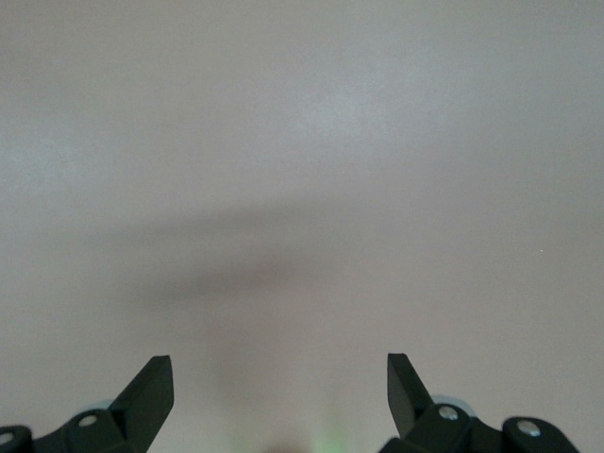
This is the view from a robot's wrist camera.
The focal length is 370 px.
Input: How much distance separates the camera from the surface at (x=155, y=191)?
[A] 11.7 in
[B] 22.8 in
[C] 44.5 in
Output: B
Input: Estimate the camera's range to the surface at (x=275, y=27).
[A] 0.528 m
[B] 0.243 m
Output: A
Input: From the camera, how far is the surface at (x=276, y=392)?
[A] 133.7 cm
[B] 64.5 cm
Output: B
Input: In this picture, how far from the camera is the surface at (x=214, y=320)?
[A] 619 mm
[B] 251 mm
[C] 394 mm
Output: A
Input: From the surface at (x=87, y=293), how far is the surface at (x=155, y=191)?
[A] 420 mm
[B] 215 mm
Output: B
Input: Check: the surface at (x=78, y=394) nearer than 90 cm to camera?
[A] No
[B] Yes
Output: B
